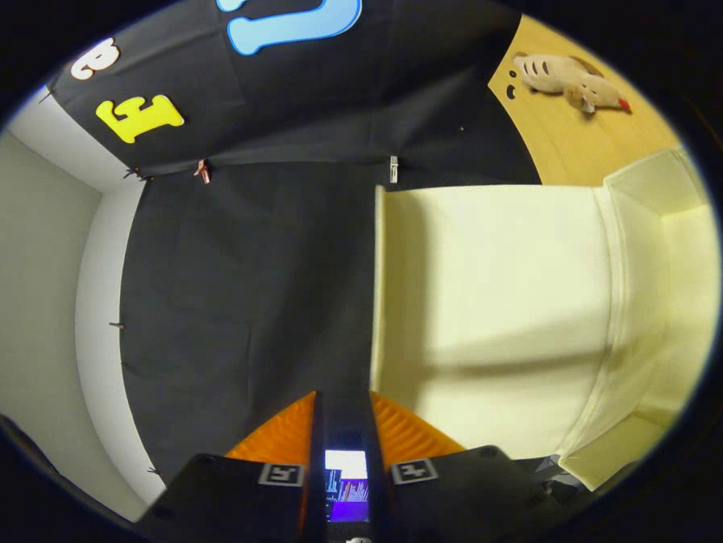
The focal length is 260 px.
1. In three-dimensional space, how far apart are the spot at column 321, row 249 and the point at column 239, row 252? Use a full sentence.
distance from the spot at column 321, row 249 to the point at column 239, row 252 is roughly 30.9 centimetres
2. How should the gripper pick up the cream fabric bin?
Pinch one of its upright side walls between the fingers and lift slowly, since the soft fabric may bend.
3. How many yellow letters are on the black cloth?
There is one yellow letter on the black cloth.
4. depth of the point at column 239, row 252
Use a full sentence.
The camera is separated from the point at column 239, row 252 by 87.9 centimetres.
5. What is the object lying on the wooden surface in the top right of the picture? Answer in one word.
Toy
